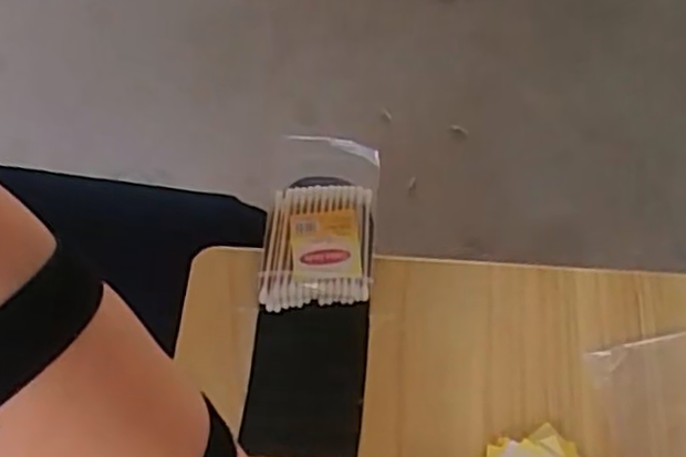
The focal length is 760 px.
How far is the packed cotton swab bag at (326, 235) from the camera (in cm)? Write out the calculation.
Edges: (325, 136), (313, 304)
True size ≈ 10.1 cm
Size in the image = sqrt((325 - 313)^2 + (304 - 136)^2) = 168 px
Distance = focal length * true size / size in the image = 760 * 10.1 / 168 = 45.7 cm
